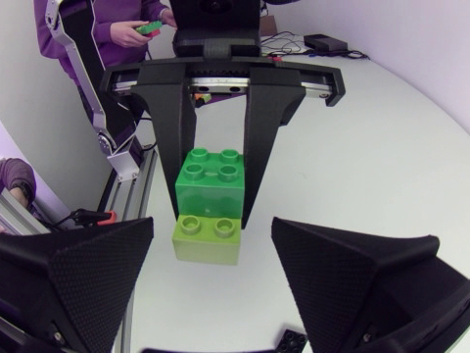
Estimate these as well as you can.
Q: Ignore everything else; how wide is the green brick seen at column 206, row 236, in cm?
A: About 3.0 centimeters
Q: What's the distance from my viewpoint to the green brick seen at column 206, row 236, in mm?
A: About 97 millimeters
